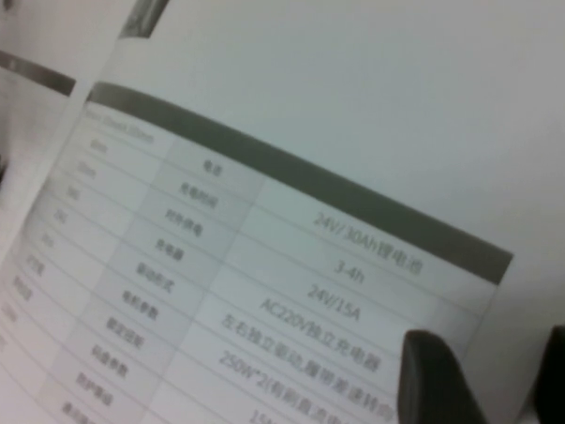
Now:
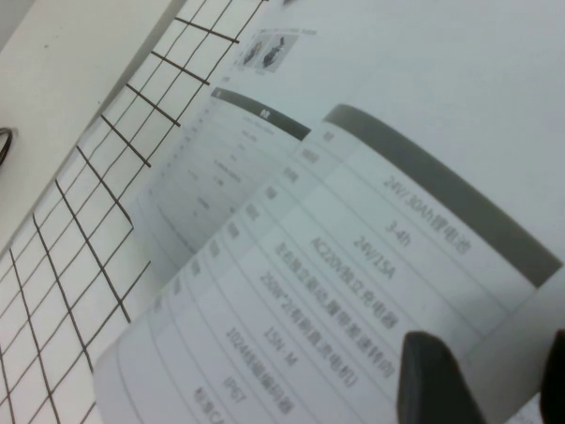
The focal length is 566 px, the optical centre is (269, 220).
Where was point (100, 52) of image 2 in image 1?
out of view
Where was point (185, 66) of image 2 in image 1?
out of view
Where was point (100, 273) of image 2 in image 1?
out of view
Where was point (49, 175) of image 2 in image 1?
out of view
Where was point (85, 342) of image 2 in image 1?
out of view
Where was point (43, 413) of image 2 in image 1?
out of view
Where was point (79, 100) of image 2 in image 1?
out of view
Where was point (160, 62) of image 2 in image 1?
out of view
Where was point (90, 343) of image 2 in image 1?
out of view
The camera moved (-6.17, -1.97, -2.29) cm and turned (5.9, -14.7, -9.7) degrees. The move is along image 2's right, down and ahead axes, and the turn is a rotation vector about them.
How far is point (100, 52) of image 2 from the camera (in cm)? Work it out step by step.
Match in image 1: out of view, so can't triangulate
Depth ≈ 70.3 cm
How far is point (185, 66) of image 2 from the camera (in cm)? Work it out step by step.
Match in image 1: out of view, so can't triangulate
Depth ≈ 54.8 cm
